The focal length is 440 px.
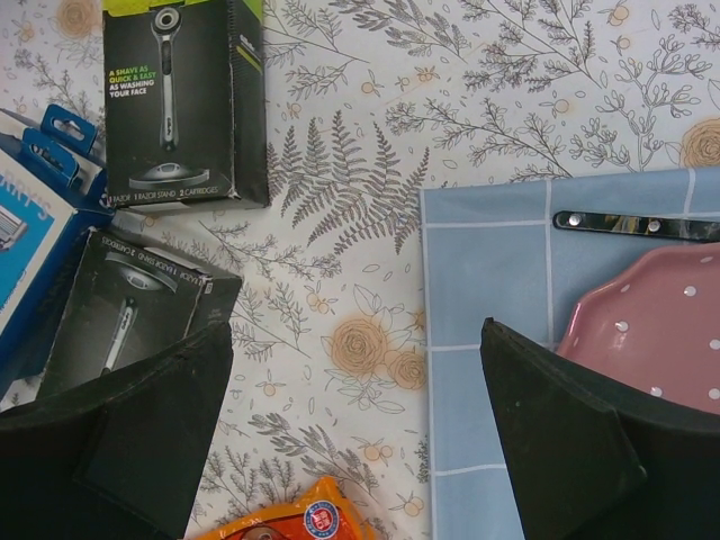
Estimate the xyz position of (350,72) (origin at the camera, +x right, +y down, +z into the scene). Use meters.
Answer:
(-0.007, -0.149, 0.324)

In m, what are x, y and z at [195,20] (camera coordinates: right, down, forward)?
(-0.110, -0.170, 0.292)

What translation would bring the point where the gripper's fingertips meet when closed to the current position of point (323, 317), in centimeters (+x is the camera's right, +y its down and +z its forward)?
(-2.6, 1.2, 17.8)

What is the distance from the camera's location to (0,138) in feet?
1.024

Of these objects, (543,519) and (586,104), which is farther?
(586,104)

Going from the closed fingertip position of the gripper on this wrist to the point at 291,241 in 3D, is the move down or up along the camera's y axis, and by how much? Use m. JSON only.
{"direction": "up", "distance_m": 0.044}

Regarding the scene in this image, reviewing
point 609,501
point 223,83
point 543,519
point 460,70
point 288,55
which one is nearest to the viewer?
point 609,501

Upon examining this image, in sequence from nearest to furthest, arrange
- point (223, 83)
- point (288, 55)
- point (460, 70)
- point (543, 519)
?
point (543, 519) < point (223, 83) < point (460, 70) < point (288, 55)

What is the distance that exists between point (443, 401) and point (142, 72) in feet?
0.990

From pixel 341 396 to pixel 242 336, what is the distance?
0.291 feet

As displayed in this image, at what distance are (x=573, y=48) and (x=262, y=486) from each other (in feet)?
1.259

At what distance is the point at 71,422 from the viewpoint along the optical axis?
0.067 m

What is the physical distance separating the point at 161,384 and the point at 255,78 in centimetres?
27.8

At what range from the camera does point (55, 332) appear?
342 mm

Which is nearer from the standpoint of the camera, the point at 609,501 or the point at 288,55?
the point at 609,501

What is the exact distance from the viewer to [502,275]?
0.296 metres

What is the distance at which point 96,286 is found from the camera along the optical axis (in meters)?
0.305

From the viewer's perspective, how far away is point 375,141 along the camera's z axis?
1.050ft

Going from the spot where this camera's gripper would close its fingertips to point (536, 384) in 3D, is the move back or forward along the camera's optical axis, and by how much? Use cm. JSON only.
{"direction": "back", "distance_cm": 4.7}

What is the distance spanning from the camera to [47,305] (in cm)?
31.6

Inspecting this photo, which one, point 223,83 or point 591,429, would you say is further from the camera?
point 223,83

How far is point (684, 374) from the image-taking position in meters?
0.268

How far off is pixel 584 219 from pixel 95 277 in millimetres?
331

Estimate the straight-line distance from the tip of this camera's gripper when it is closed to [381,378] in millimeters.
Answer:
178

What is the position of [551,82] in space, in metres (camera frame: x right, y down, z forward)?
(0.129, -0.130, 0.296)

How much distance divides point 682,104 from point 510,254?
14.4cm

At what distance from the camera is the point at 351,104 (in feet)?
1.062
